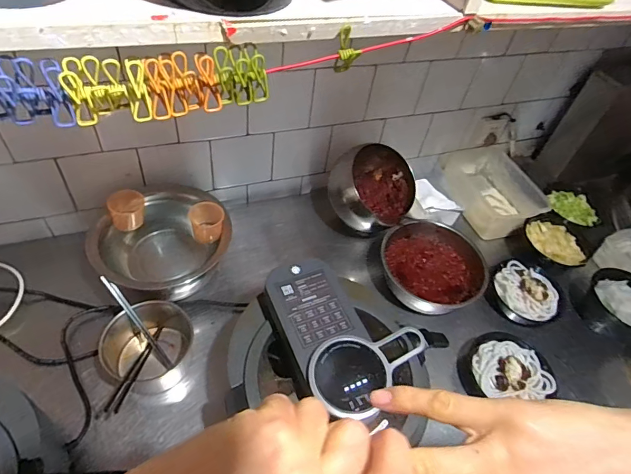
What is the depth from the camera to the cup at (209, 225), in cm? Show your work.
Opposite edges: (205, 200), (205, 244)
Real size across the line of sight: about 9.0 cm
Size in pixels = 244 - 200 = 44 px
Focal length: about 400 px
Depth = focal length * real size / size in pixels = 400 * 9.0 / 44 = 81.8 cm
